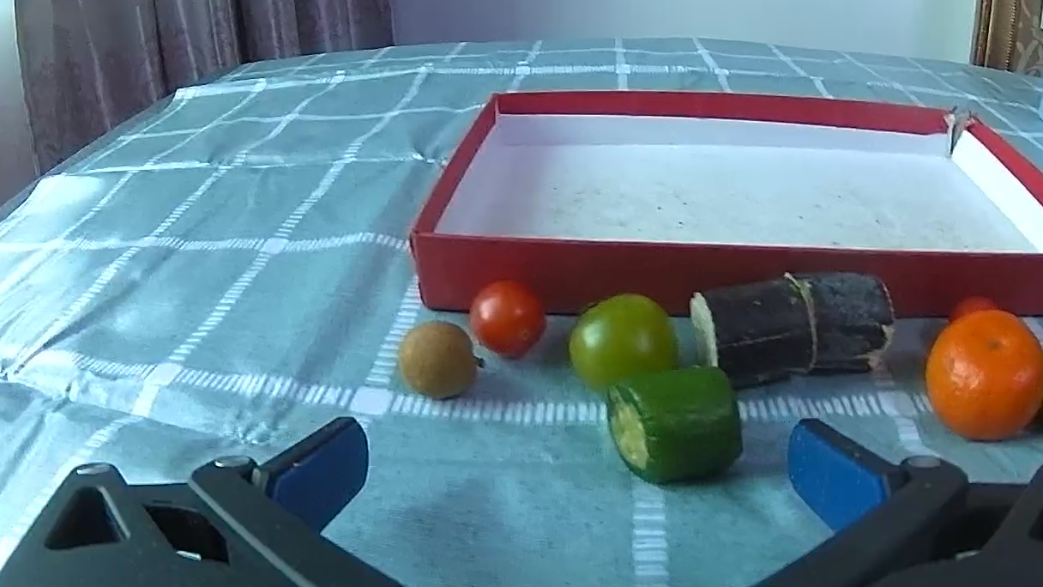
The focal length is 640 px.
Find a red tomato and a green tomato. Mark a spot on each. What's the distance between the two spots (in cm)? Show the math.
Red tomato: pixel (503, 315), depth ≈ 22.2 cm
Green tomato: pixel (623, 338), depth ≈ 19.8 cm
Offset across the image ≈ 4.0 cm
Depth offset = 22.2 - 19.8 = 2.4 cm
Total distance = √(offset across the image² + depth offset²) = √(4.0² + 2.4²) = 4.7 cm
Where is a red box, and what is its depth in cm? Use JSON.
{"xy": [585, 198], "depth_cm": 33.5}
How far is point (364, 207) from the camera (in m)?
0.335
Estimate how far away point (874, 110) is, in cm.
38.5
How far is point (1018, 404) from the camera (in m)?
0.167
